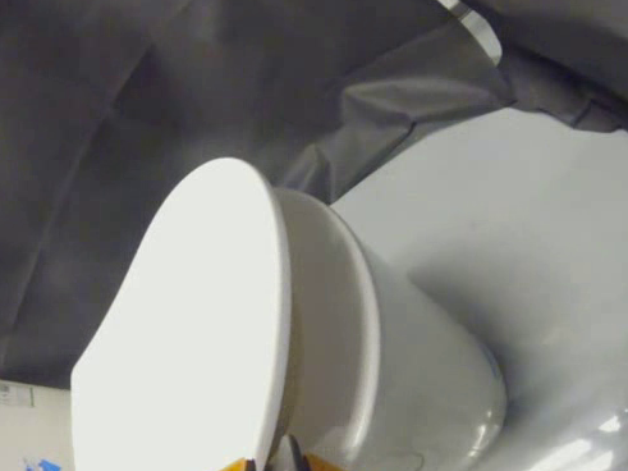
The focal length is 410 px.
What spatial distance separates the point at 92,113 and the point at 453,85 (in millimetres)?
744

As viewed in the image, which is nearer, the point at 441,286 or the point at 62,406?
the point at 62,406

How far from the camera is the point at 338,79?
860mm

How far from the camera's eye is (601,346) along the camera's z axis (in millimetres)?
436

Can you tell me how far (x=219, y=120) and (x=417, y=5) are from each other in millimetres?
520

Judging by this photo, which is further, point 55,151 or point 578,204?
point 55,151

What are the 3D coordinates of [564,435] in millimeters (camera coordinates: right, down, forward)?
(340, 276, 401)

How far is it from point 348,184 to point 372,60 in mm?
361

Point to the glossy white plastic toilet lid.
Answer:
[180, 357]

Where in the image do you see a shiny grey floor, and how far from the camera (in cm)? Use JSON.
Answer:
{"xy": [595, 256], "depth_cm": 50.7}

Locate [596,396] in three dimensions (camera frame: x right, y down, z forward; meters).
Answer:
(0.378, 0.214, 0.401)

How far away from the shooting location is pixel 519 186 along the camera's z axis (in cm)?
66.8

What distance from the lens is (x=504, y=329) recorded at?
560 millimetres

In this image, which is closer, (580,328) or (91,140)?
(580,328)

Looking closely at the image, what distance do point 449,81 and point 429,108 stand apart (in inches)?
3.40

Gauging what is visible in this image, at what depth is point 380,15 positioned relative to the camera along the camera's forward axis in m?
0.709

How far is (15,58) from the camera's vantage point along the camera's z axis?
1.871 ft

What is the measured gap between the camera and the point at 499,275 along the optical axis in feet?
2.021

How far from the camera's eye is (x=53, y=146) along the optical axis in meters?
0.723
